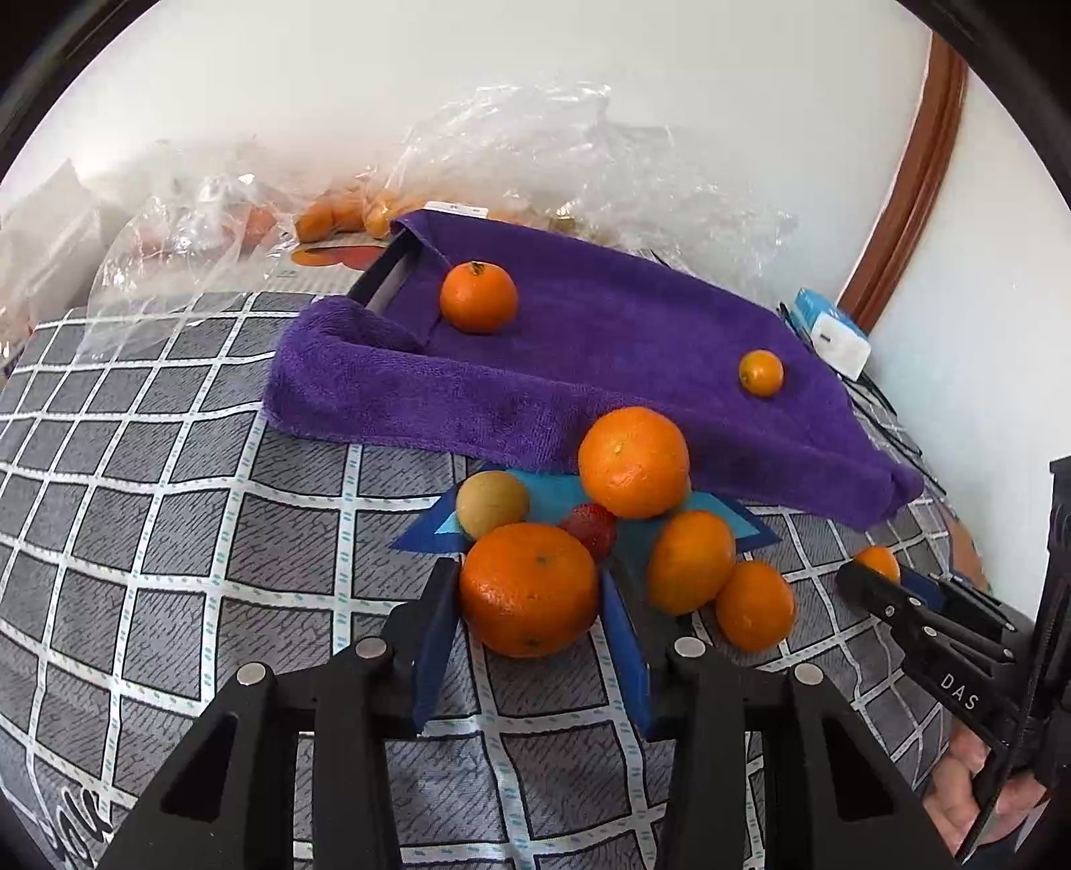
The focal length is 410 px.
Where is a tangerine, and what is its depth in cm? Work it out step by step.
Position in the image: (529, 581)
Edges: (459, 590), (598, 590)
Size in the image = 598 - 459 = 139 px
True size ≈ 3.7 cm
Depth = focal length × true size / size in the image = 410 × 3.7 / 139 = 10.9 cm
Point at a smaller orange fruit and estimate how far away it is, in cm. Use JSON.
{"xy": [760, 367], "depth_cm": 24.5}
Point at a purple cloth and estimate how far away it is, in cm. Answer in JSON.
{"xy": [608, 330], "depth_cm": 25.8}
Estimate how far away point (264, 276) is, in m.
0.198
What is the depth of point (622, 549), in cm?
15.1
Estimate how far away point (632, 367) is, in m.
0.233
